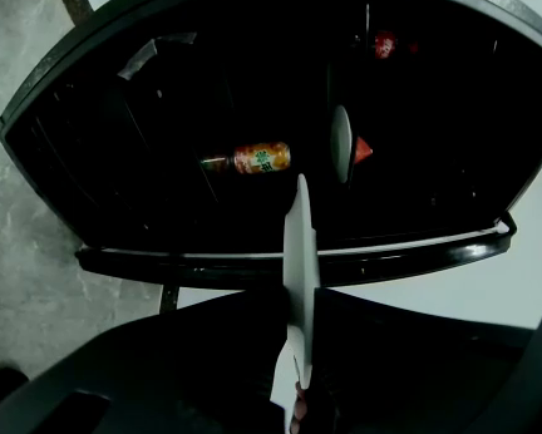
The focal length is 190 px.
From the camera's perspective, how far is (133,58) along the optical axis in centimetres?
14.6

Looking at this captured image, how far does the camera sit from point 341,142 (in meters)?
0.291

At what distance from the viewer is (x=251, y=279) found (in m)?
0.319

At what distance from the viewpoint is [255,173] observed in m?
0.404

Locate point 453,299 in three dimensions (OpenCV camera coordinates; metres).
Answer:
(0.639, 0.314, 0.482)

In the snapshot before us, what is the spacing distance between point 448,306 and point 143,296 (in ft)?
3.622

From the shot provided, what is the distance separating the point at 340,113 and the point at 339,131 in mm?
31

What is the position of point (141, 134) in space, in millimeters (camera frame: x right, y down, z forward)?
(-284, -171, 349)

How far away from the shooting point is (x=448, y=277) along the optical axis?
0.512m

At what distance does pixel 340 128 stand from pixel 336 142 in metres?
0.032

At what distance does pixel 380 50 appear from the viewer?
21.2cm

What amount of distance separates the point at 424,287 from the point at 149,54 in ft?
2.864

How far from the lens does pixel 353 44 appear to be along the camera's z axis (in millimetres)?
221

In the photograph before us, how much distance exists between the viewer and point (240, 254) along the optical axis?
34.0 cm

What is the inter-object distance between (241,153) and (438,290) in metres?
0.767

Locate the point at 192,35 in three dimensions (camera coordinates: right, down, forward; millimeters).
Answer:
(-96, -204, 156)

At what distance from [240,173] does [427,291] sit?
0.709 metres

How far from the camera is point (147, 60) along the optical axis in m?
0.153
